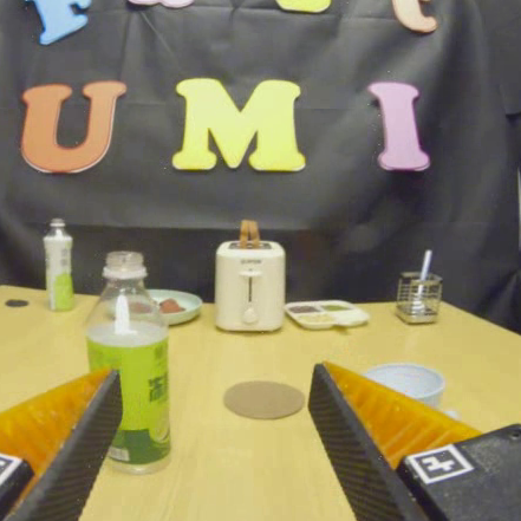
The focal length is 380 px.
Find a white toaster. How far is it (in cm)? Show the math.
Position in the image: (249, 286)
Endpoints: (214, 277), (285, 277)
Size in the image = 285 - 214 = 71 px
Physical size: about 12.7 cm
Depth = focal length * physical size / size in the image = 380 * 12.7 / 71 = 68.0 cm
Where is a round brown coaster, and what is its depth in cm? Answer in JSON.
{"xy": [264, 401], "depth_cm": 38.1}
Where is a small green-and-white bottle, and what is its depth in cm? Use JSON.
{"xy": [58, 264], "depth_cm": 73.5}
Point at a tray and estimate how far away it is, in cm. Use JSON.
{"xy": [326, 314], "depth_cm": 71.2}
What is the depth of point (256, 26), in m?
1.000
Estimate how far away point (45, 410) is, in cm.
10.2
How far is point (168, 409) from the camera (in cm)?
26.3
